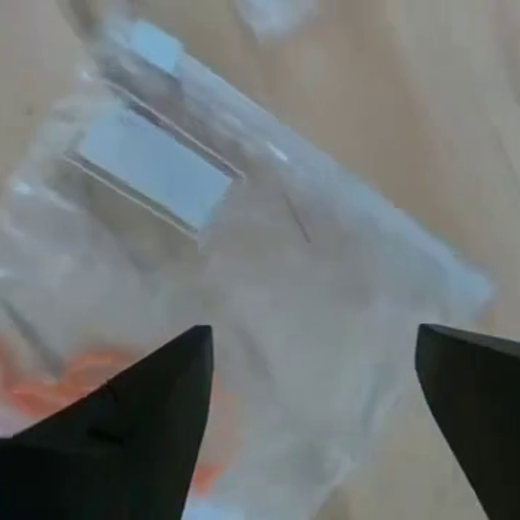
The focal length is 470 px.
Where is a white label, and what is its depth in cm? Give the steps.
Location: (127, 146)
Opposite edges: (93, 124), (215, 206)
Size in the image = sqrt((215 - 93)^2 + (206 - 124)^2) = 147 px
Real size: about 4.7 cm
Distance = focal length * real size / size in the image = 470 * 4.7 / 147 = 15.0 cm
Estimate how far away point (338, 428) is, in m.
0.19
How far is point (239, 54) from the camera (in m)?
0.15
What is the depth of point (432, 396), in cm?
9.6
